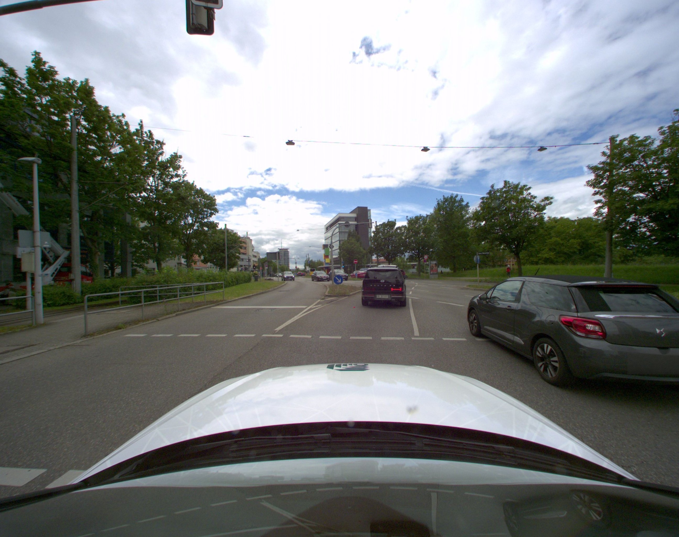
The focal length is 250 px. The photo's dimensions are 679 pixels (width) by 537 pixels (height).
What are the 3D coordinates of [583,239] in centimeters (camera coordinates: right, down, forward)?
(5000, -577, 5311)

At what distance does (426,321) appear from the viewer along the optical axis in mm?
7933

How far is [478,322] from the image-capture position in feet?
18.5

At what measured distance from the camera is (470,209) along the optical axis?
1665 inches

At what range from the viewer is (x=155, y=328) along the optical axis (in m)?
7.42

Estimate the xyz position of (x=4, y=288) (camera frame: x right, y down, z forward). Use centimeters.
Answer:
(-1919, 119, 1435)

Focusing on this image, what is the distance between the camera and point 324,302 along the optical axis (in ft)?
42.8

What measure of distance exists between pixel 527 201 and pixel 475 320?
23703mm

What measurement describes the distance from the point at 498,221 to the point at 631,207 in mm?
8618

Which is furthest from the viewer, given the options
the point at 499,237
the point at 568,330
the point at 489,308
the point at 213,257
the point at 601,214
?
the point at 213,257

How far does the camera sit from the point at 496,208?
24.2 meters

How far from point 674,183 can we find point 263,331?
2466 centimetres

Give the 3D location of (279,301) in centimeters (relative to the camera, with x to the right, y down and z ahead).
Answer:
(-348, 181, 1355)

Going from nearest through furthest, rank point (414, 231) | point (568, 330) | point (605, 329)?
point (605, 329), point (568, 330), point (414, 231)

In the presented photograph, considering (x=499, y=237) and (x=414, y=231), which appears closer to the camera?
(x=499, y=237)

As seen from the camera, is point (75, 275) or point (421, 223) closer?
point (75, 275)

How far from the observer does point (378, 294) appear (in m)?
9.89

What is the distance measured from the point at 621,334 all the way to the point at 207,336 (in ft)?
24.4

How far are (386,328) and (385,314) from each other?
8.02ft

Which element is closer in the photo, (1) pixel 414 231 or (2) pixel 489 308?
(2) pixel 489 308

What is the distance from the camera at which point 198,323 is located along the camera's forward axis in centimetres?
806

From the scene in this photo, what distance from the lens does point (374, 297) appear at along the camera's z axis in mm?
9849

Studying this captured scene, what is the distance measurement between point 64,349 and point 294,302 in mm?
8348
